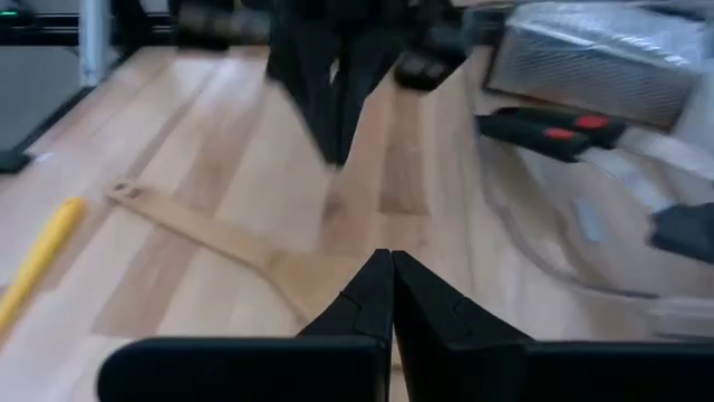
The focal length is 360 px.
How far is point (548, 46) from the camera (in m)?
0.328
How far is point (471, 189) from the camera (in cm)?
29.7
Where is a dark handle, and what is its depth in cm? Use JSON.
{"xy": [556, 143], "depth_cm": 24.5}
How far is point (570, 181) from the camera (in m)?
0.295
